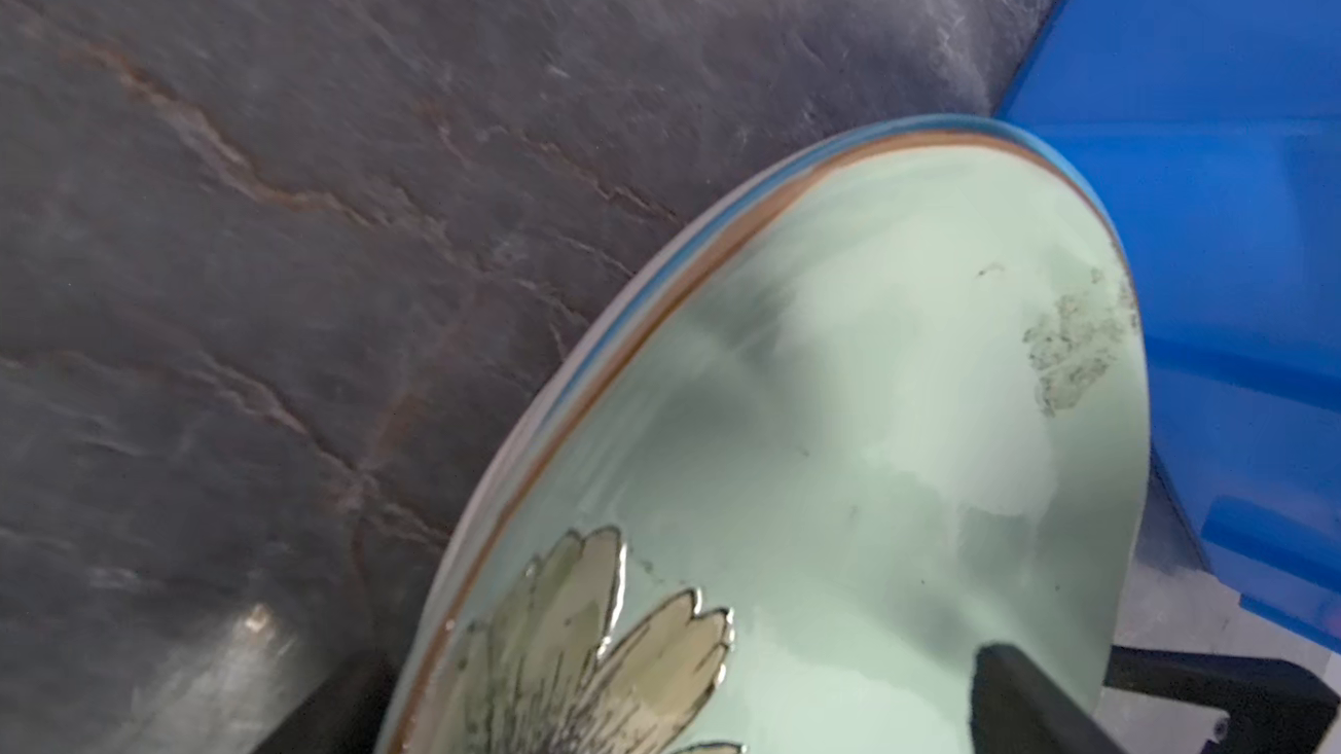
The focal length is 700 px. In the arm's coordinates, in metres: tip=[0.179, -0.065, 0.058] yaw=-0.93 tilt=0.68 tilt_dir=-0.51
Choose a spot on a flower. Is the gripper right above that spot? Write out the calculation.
Flower: at (624, 741)
Going straight down, the gripper lands at: (596, 623)
Gap right in the picture ≈ 0.006 m
Gap up in the picture ≈ -0.025 m
Picture right, in the arm's axes = (cos(yaw), sin(yaw)) = (cos(-0.93), sin(-0.93)) = (0.598, -0.802)
Picture up, in the arm's axes = (-sin(yaw), cos(yaw)) = (0.802, 0.598)
Move = gap right × picture right + gap up × picture up = 0.006 × (0.598, -0.802) + (-0.025) × (0.802, 0.598) = (-0.016, -0.020) m
Target = tip + move = (0.179, -0.065) + (-0.016, -0.020) = (0.163, -0.085) m
Distance to move = √((-0.016)² + (-0.020)²) = 0.026 m
Lined up (within 0.02 m)? 0.026 ≥ 0.02, so no
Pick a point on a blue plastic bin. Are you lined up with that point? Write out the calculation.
Blue plastic bin: at (1339, 139)
Going straight down, the gripper lands at: (596, 623)
Gap right in the picture ≈ 0.130 m
Gap up in the picture ≈ 0.069 m
Picture right, in the arm's axes = (cos(yaw), sin(yaw)) = (cos(-0.93), sin(-0.93)) = (0.598, -0.802)
Picture up, in the arm's axes = (-sin(yaw), cos(yaw)) = (0.802, 0.598)
Move = gap right × picture right + gap up × picture up = 0.130 × (0.598, -0.802) + 0.069 × (0.802, 0.598) = (0.133, -0.063) m
Target = tip + move = (0.179, -0.065) + (0.133, -0.063) = (0.312, -0.128) m
Distance to move = √(0.133² + (-0.063)²) = 0.147 m
Lined up (within 0.02 m)? 0.147 ≥ 0.02, so no
